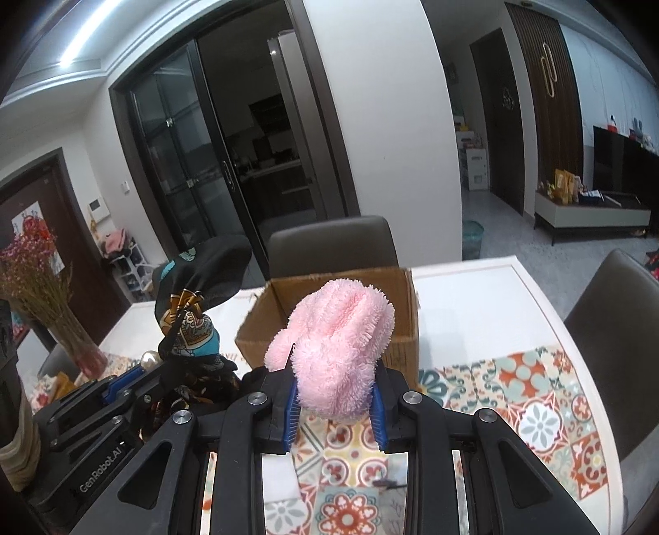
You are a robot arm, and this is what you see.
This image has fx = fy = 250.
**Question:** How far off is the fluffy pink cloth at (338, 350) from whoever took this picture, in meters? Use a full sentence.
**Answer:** The estimated depth of the fluffy pink cloth at (338, 350) from the camera is 0.086 m.

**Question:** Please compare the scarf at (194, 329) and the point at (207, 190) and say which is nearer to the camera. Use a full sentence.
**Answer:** Between the scarf at (194, 329) and the point at (207, 190), the one closer to the camera is the scarf at (194, 329).

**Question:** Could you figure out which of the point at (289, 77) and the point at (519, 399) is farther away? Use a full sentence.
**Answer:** Depth comparison of the point at (289, 77) and the point at (519, 399): the farther is the point at (289, 77).

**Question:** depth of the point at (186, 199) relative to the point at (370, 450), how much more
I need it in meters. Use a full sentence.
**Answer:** The depth gap between the point at (370, 450) and the farther point at (186, 199) is 1.281 m.

